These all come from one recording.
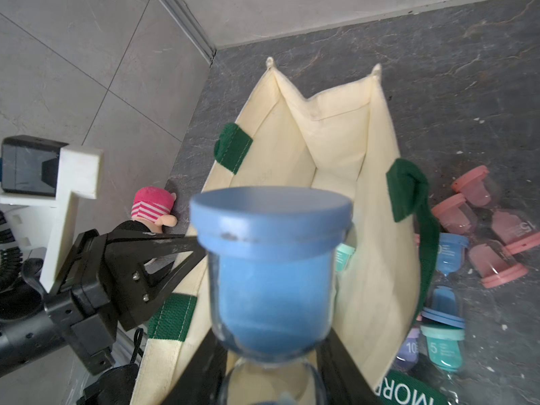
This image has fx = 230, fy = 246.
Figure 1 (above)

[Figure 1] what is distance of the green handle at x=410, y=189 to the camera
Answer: approximately 14.5 cm
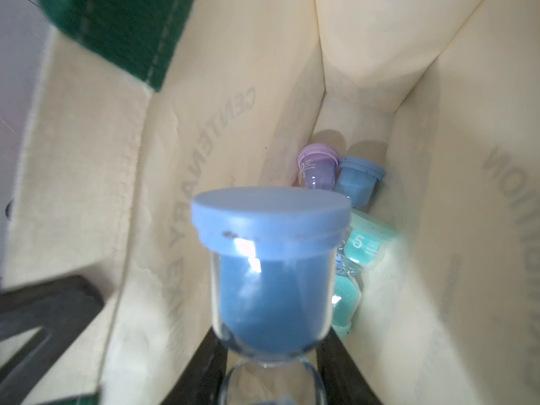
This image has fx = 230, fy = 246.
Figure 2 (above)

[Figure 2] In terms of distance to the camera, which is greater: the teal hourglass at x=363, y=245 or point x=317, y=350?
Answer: the teal hourglass at x=363, y=245
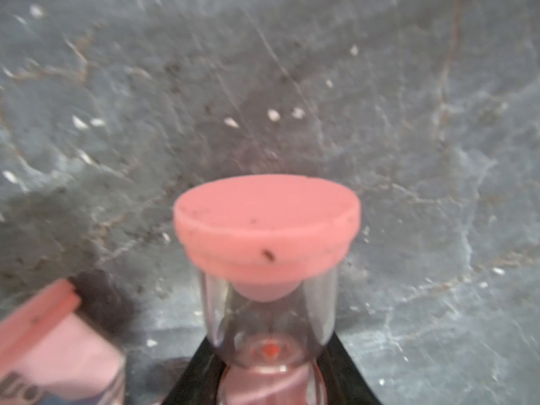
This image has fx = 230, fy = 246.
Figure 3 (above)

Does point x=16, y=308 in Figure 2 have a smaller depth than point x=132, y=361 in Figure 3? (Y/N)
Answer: Y
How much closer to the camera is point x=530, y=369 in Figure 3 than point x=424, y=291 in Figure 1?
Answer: 4.2 cm
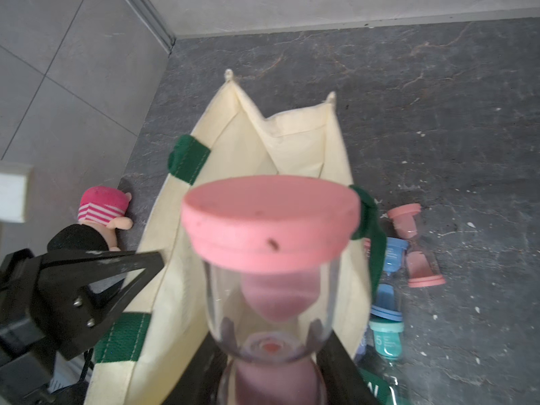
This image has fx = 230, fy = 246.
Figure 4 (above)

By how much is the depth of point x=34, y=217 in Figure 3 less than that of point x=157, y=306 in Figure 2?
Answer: 2.8 cm
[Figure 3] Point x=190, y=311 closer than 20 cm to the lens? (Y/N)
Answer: Y
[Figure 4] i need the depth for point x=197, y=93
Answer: approximately 56.8 cm
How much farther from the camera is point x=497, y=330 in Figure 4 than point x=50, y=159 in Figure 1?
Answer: 13.7 cm
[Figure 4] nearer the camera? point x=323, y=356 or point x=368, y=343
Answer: point x=323, y=356
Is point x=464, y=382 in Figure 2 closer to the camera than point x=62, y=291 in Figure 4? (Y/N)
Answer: Y
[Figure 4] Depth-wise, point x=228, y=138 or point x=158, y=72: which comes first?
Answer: point x=228, y=138
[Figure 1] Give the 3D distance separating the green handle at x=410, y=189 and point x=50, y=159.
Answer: approximately 22.4 cm
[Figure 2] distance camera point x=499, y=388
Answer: approximately 9.1 cm
